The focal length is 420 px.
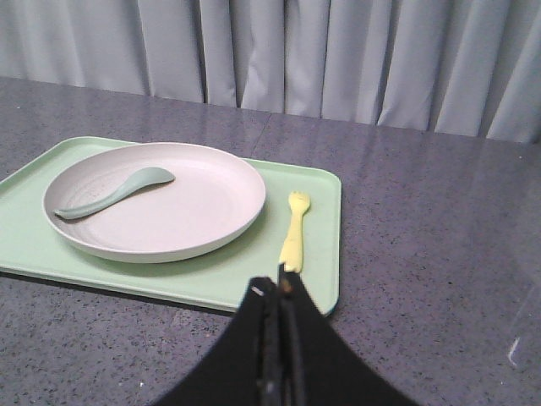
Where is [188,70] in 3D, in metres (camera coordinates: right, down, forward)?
(-0.146, -0.227, 0.776)

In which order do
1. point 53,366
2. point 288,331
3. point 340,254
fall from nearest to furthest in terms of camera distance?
point 288,331 < point 53,366 < point 340,254

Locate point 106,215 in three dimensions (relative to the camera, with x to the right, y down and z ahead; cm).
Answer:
(-17.0, 2.3, 43.9)

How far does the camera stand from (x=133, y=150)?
0.526 meters

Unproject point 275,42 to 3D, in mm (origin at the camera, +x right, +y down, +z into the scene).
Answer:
(13, -263, 730)

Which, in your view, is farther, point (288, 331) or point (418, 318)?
point (418, 318)

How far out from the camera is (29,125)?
643 mm

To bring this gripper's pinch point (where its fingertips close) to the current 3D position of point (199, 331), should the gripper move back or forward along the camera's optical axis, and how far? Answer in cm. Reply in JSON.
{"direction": "forward", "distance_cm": 20.9}

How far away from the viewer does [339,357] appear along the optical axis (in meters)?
0.074

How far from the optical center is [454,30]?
687 mm

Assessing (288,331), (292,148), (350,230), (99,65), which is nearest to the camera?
(288,331)

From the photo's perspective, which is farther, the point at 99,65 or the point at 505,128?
the point at 99,65

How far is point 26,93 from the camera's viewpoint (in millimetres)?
765

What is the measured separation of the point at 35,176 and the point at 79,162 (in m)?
0.071

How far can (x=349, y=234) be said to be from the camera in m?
0.455

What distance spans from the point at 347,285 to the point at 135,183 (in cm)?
26.1

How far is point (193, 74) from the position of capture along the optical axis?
779 mm

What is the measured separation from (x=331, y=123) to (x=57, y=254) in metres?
0.517

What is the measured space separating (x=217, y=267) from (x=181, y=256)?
0.038m

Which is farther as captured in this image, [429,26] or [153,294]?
[429,26]

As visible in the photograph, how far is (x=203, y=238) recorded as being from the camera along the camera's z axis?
16.60 inches

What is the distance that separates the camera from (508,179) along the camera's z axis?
60.2 centimetres

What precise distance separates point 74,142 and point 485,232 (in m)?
0.537

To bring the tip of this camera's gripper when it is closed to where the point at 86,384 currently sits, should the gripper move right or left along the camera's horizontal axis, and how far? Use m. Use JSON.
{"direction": "left", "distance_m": 0.124}

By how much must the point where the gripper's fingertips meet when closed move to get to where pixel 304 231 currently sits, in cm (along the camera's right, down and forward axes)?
(3.7, 0.9, 33.2)

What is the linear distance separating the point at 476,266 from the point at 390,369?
17.5cm

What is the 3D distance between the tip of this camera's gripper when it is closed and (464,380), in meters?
0.258
